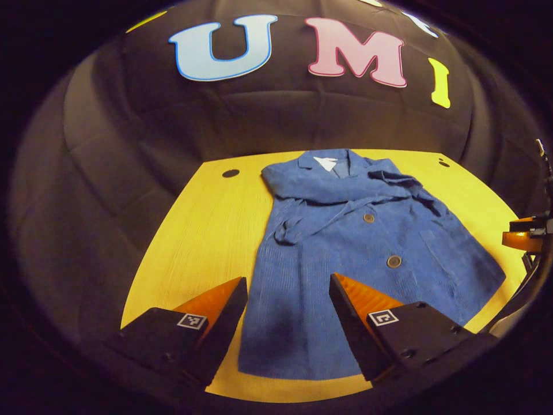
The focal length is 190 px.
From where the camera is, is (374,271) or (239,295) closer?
(239,295)

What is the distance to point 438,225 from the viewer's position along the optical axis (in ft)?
0.85

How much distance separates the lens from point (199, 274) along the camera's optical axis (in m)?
0.26

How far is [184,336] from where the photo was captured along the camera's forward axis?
0.06 meters

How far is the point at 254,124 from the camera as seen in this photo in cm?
55.2

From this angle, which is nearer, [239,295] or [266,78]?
[239,295]

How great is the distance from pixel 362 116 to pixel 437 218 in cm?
46.7

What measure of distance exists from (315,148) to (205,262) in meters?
0.57

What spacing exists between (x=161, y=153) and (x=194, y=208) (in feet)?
1.22

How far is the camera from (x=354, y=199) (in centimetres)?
34.2

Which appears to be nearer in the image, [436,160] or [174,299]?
[174,299]

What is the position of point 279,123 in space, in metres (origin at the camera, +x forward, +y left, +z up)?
(0.556, -0.008, 0.317)

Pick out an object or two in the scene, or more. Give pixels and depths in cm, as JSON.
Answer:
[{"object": "wooden table", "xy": [203, 230], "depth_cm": 34.9}]

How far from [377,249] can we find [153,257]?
40.3 cm

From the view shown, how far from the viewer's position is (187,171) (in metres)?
0.66

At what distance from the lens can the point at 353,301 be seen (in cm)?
9.5

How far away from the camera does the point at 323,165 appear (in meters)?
0.52

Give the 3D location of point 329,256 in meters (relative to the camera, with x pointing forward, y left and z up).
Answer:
(0.256, -0.079, -0.082)
